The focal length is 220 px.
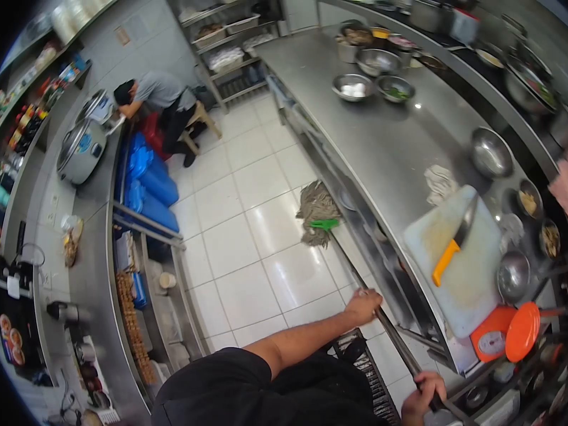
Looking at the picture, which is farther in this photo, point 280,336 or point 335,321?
point 335,321

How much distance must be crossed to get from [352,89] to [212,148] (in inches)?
62.06

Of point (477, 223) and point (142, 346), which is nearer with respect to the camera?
point (477, 223)

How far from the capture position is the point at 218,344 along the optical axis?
133.2 centimetres

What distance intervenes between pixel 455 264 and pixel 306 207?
1161 millimetres

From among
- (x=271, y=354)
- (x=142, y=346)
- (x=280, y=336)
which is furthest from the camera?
(x=142, y=346)

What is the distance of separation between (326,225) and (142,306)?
1.256m

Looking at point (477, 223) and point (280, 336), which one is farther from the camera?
point (477, 223)

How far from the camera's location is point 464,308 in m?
0.411

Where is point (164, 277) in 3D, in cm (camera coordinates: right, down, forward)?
(-85.8, 44.8, 134.0)

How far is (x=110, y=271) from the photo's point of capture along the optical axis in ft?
2.544

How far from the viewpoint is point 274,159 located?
1790 mm

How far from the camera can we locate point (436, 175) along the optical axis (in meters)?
0.569

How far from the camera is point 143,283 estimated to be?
1059 millimetres

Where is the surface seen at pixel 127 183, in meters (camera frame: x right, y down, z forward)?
(-1.164, -0.220, 1.304)

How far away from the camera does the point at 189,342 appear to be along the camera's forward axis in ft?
3.897

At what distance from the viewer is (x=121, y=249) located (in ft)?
3.554

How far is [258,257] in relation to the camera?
1.515m

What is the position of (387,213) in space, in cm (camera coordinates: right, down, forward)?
(30.3, 0.1, 59.3)

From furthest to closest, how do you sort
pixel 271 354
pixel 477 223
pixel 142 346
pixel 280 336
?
pixel 142 346
pixel 477 223
pixel 280 336
pixel 271 354

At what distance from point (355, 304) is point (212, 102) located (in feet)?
8.122

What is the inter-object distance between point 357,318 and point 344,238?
3.048ft

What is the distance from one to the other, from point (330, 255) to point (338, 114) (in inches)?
36.72
